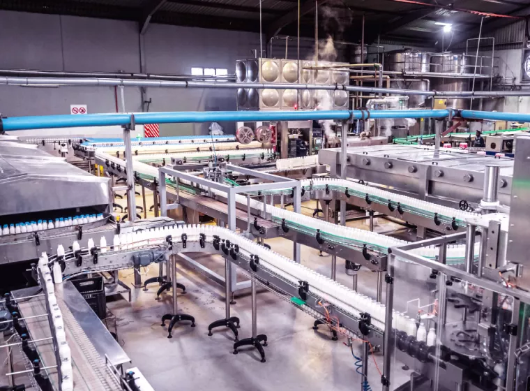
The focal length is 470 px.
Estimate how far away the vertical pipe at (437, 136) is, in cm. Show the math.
Edges: (438, 119), (437, 154)
True span ≈ 38.7 cm
Span in pixels = √((438 - 437)² + (154 - 119)²) = 35 px
Depth = focal length · true span / span in pixels = 470 · 38.7 / 35 = 519.7 cm
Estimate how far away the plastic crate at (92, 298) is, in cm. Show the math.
Edges: (100, 275), (100, 319)
True span ≈ 33.4 cm
Span in pixels = 319 - 275 = 44 px
Depth = focal length · true span / span in pixels = 470 · 33.4 / 44 = 356.8 cm
